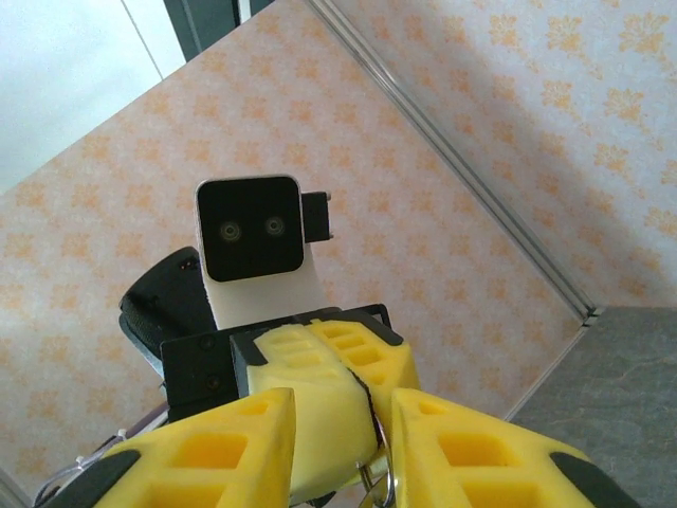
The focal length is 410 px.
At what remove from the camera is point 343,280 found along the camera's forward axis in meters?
0.830

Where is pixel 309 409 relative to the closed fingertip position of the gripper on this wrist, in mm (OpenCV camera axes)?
(-9, 4, 9)

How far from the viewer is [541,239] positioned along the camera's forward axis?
874 mm

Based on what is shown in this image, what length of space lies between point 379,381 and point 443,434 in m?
0.038

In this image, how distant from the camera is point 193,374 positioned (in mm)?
156

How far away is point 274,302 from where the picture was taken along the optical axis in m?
0.175

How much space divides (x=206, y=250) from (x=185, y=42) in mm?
3078

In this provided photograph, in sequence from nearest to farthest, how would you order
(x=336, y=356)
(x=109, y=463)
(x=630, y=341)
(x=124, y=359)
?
(x=109, y=463), (x=336, y=356), (x=630, y=341), (x=124, y=359)

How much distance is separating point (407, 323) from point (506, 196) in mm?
338

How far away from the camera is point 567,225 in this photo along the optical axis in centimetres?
78.2

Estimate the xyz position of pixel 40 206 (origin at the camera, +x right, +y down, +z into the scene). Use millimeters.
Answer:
(-553, -80, 750)

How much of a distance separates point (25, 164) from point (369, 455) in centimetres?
288.4

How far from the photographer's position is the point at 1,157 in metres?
2.157

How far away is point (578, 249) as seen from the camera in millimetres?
804

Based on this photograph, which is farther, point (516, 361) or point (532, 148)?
point (516, 361)

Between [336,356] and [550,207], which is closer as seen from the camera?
[336,356]

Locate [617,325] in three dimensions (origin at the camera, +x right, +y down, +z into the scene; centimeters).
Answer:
(50.6, 13.8, 75.6)

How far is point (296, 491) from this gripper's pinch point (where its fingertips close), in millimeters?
29

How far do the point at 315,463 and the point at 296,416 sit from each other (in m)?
0.012

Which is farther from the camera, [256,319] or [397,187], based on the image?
[397,187]

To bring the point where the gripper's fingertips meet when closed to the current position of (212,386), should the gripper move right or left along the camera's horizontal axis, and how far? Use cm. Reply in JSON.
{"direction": "left", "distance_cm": 5.1}

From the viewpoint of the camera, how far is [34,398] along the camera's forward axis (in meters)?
0.718

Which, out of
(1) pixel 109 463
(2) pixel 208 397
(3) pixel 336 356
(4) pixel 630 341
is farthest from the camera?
(4) pixel 630 341

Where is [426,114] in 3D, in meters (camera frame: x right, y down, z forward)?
(0.177, -0.286, 0.871)

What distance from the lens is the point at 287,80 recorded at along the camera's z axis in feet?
2.802

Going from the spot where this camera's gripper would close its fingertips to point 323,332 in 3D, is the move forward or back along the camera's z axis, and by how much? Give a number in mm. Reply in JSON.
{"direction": "forward", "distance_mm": 51}

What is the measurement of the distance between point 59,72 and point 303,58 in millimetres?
1849
